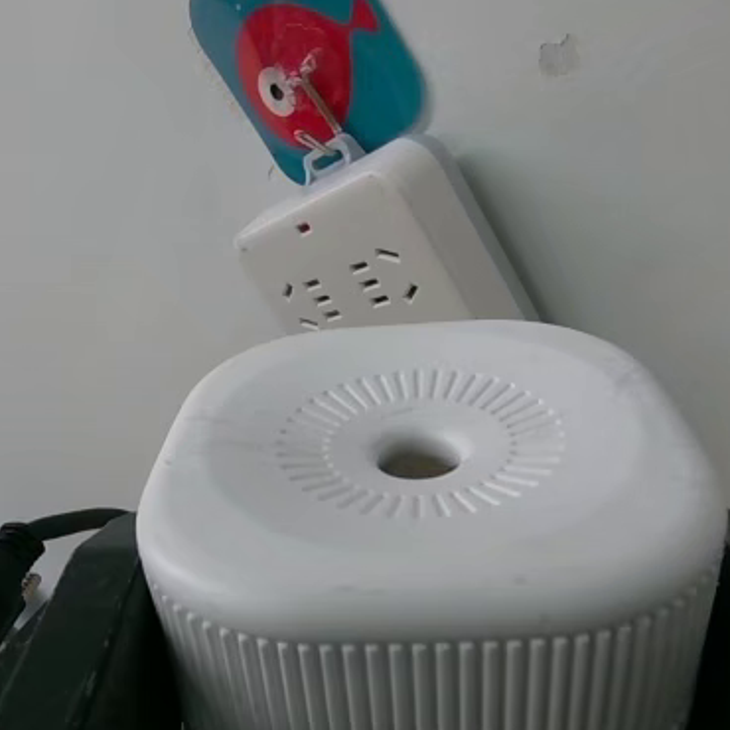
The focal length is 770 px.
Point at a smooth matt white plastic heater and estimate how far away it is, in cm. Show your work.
Pixel: (431, 545)
Edge pixels: (160, 610), (709, 610)
Size in pixels = 709 - 160 = 549 px
Physical size: about 4.8 cm
Distance from the camera = focal length * physical size / size in pixels = 770 * 4.8 / 549 = 6.7 cm
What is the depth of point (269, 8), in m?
0.261
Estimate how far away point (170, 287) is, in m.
0.414
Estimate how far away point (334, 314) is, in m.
0.292
